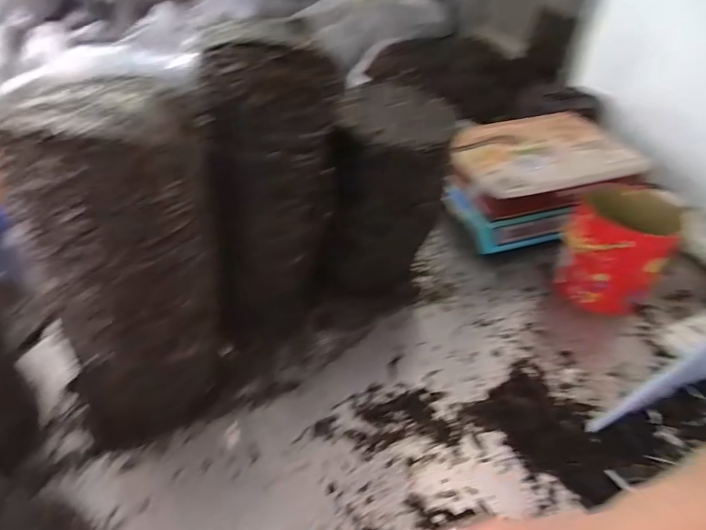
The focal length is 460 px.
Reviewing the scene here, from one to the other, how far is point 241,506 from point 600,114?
1133mm

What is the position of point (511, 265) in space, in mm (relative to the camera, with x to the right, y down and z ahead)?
(328, 1, 953)

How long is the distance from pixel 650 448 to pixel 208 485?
593mm

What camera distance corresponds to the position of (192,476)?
23.81 inches

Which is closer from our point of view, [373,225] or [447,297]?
[373,225]

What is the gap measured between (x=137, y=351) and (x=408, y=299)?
485 mm

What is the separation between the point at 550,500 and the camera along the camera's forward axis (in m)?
0.589

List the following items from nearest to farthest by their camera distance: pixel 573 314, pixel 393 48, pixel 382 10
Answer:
pixel 573 314 → pixel 393 48 → pixel 382 10

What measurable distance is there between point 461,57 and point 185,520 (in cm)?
122.5

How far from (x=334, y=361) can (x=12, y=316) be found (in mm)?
563

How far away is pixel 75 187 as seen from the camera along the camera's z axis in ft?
1.363

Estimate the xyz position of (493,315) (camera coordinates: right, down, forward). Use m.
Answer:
(0.251, 0.090, 0.820)

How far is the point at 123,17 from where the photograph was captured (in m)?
2.028

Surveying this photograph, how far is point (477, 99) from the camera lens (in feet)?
4.186

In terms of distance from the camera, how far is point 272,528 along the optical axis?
0.559m

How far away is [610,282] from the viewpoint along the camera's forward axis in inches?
32.30

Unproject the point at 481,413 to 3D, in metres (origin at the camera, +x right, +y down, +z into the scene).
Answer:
(0.190, 0.219, 0.674)

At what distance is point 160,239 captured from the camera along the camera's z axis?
1.578ft

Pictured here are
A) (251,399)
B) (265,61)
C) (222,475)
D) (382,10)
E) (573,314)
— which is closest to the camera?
(265,61)

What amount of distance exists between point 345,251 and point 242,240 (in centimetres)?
18.1

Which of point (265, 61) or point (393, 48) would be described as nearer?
point (265, 61)

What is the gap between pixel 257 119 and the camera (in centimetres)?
61.4
